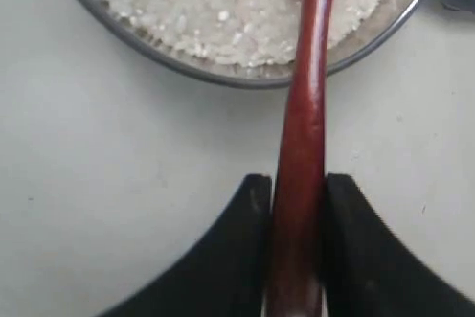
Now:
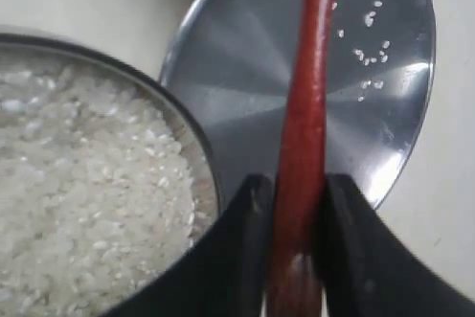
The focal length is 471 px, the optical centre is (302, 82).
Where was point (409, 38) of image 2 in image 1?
out of view
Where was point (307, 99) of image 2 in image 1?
moved
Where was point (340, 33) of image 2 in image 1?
out of view
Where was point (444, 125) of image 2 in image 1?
out of view
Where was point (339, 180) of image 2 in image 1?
on the gripper
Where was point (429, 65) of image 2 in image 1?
out of view
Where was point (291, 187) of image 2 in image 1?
moved
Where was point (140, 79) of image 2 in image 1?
out of view
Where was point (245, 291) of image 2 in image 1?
on the gripper
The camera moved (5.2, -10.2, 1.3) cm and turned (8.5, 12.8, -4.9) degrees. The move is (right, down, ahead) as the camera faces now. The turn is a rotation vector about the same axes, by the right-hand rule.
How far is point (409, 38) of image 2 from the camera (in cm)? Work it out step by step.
Match in image 1: out of view, so can't triangulate
Depth: about 30.0 cm
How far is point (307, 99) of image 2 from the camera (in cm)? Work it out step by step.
Match in image 1: it moved, so can't triangulate
Depth: about 10.9 cm
